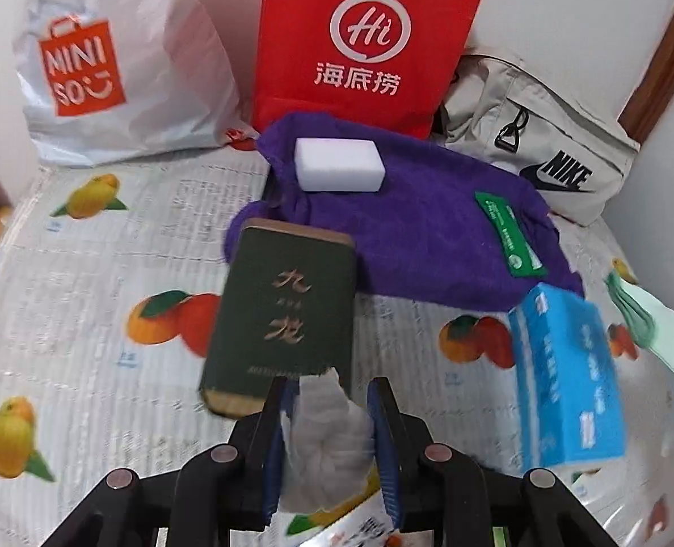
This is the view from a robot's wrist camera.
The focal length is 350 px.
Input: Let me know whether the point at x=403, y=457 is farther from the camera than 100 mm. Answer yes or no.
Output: No
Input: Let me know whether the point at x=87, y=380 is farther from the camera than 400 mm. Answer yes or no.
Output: No
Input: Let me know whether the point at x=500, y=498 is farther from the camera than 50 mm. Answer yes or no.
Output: Yes
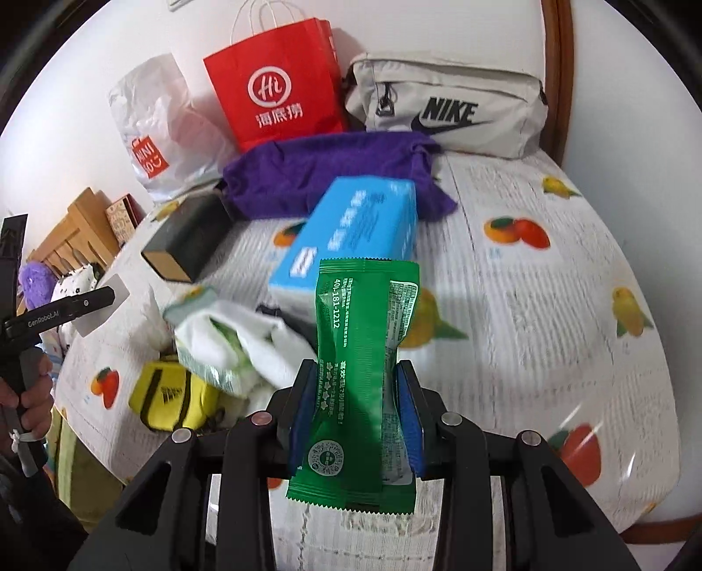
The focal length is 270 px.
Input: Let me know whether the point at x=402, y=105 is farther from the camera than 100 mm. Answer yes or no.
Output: Yes
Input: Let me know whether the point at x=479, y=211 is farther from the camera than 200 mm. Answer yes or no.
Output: Yes
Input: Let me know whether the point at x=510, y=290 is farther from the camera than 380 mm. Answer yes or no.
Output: No
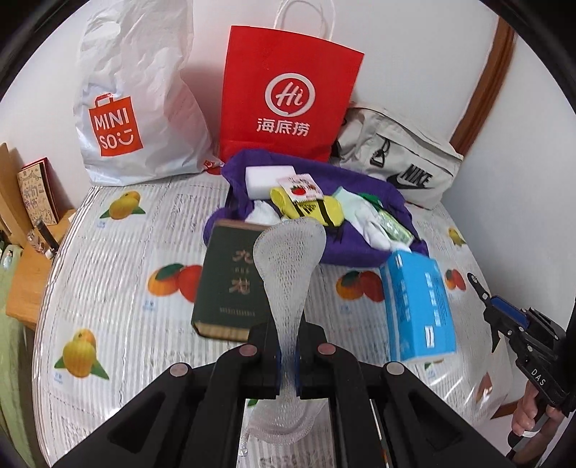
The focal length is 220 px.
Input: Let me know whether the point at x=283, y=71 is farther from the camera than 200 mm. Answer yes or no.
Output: Yes
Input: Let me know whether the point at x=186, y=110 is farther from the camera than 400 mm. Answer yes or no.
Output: No
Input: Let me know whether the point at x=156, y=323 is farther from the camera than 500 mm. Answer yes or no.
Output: No
